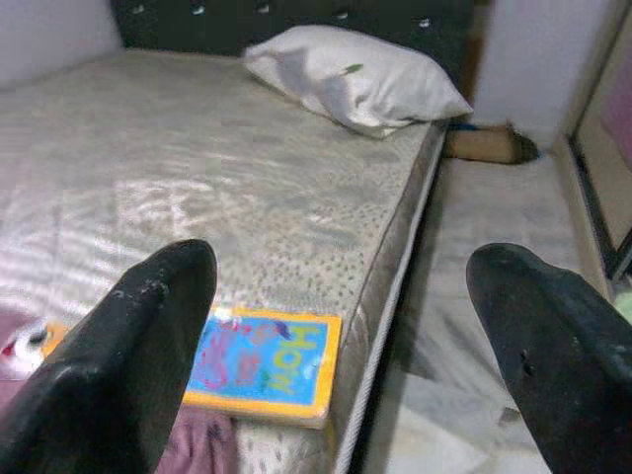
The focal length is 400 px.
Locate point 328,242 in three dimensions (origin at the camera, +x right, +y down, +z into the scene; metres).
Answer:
(0.015, 0.009, 0.652)

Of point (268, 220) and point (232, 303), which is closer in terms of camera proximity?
point (232, 303)

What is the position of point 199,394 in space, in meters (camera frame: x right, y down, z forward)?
(-0.122, 0.161, 0.409)

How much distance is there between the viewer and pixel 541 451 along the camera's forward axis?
0.073 m

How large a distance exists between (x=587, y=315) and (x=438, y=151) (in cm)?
104.8

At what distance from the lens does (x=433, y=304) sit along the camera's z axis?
1.080 metres

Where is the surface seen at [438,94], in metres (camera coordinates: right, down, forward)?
(0.303, -0.361, 1.006)

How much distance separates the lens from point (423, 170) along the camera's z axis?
0.891 meters

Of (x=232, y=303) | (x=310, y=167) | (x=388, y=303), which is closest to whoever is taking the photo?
(x=232, y=303)

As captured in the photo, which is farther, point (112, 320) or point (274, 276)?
point (274, 276)

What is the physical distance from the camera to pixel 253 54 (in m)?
1.231

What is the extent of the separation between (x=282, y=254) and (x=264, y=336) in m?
0.166

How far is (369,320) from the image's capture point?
552mm

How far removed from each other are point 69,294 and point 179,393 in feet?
1.954

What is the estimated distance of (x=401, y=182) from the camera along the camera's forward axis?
79.8 cm

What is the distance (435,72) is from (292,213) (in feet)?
1.936

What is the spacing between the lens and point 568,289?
7.0cm

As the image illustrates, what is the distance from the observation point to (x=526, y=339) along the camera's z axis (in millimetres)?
76

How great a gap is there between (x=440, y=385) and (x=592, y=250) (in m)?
0.614

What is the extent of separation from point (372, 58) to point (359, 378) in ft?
2.574

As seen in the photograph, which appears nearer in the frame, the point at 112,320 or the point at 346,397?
the point at 112,320

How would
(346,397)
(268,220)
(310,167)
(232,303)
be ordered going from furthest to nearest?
(310,167) → (268,220) → (232,303) → (346,397)

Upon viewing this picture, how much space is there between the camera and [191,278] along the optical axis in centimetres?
8.5
